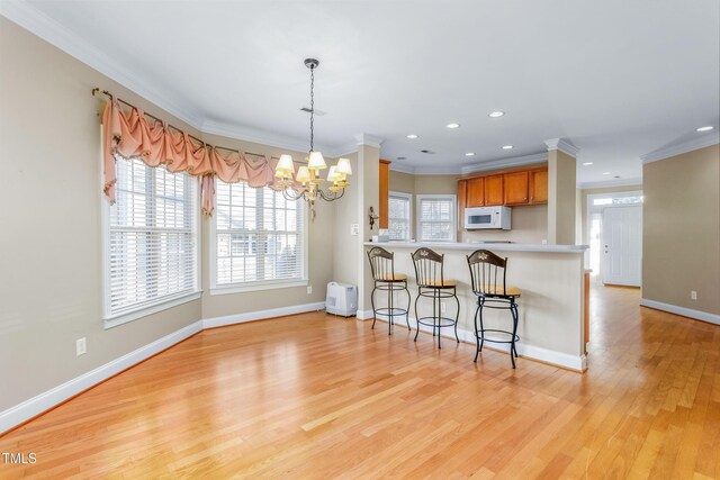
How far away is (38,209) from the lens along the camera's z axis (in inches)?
88.9

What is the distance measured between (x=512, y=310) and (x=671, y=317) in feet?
12.4

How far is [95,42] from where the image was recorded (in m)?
2.53

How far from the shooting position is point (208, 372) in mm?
2963

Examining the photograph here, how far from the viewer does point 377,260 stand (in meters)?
4.77

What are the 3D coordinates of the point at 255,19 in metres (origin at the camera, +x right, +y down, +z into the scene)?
(-0.69, -1.46, 2.24)

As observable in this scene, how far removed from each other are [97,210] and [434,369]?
312cm

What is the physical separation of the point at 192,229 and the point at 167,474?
2.88 metres

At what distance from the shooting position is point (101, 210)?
2758 millimetres

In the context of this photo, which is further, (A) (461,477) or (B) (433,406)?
(B) (433,406)

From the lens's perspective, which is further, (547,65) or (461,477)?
(547,65)

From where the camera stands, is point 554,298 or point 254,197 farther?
point 254,197

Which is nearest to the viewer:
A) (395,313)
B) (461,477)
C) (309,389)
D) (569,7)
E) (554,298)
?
(461,477)

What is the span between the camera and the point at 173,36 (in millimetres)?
2445

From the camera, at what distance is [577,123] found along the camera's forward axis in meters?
4.19

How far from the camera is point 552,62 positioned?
2762 mm

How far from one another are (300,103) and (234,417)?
2984 millimetres

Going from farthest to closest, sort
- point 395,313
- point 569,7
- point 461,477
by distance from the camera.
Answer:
point 395,313, point 569,7, point 461,477

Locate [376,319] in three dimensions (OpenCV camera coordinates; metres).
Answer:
(0.23, 1.14, 4.84)

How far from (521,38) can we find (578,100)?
5.09 ft

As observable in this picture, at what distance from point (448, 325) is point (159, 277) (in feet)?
10.2

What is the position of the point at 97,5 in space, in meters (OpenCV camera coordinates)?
(-1.65, -1.48, 2.13)

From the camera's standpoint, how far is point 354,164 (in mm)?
5000
